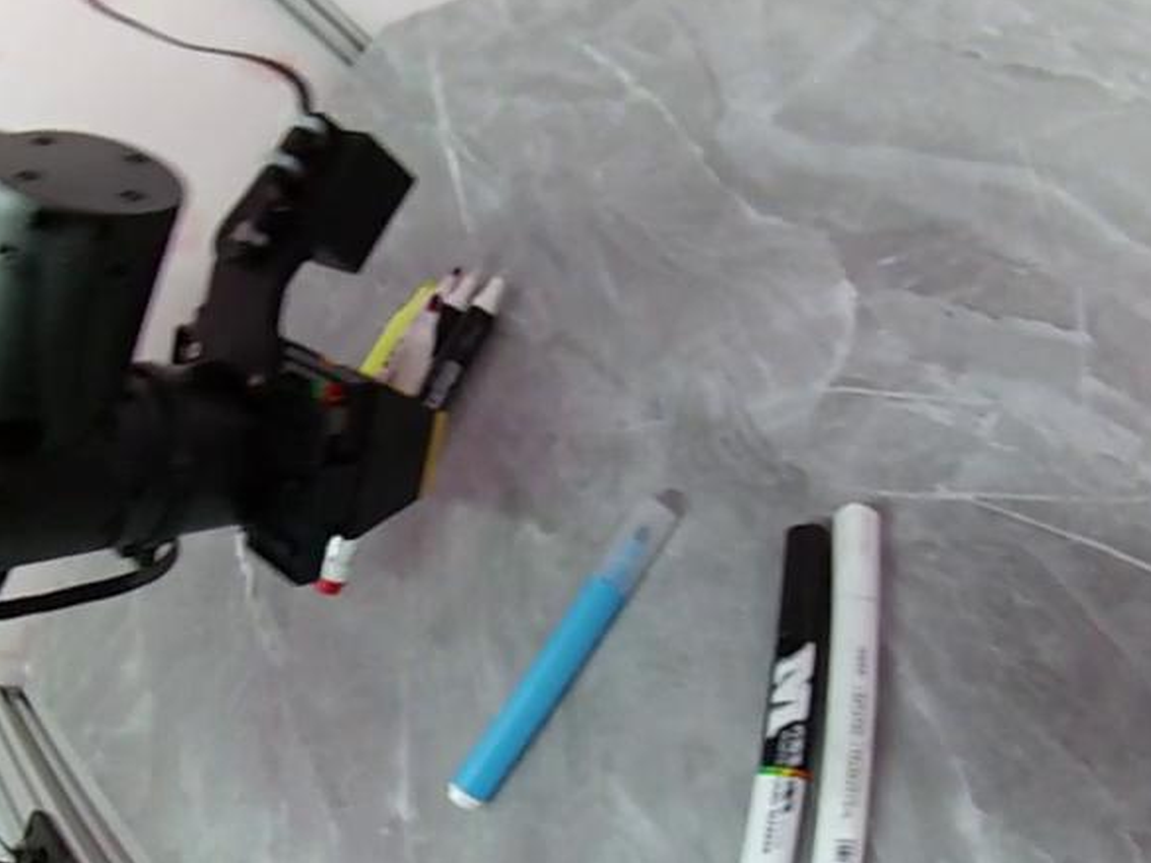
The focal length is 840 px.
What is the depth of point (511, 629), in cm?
33.3
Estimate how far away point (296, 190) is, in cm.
24.4
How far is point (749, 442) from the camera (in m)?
0.298
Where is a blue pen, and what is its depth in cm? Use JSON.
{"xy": [651, 529], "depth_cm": 30.3}
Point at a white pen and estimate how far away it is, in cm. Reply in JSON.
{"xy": [858, 562], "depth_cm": 24.4}
